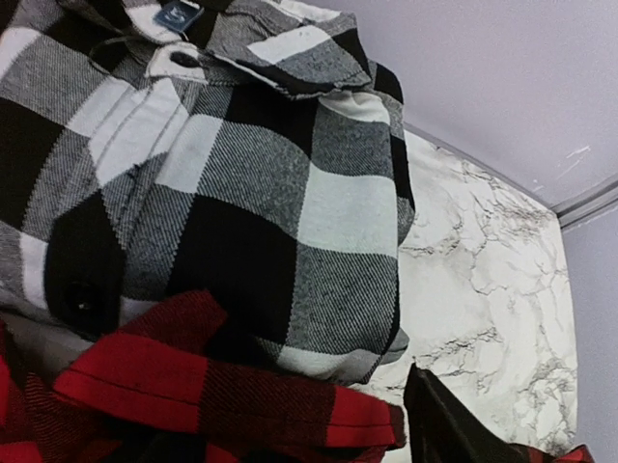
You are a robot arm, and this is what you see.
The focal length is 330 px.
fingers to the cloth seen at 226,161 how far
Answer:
3.1 in
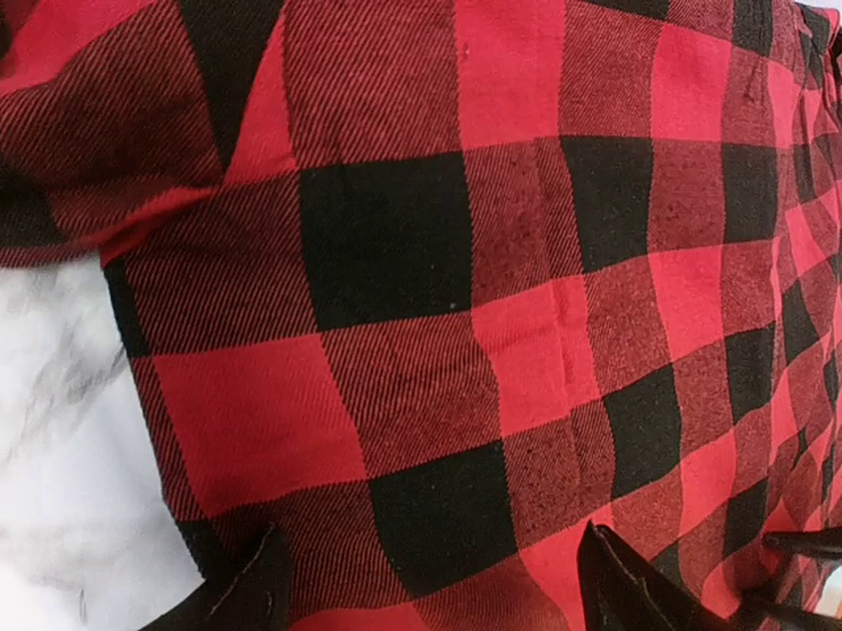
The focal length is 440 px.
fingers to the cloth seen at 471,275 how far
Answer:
2.6 in
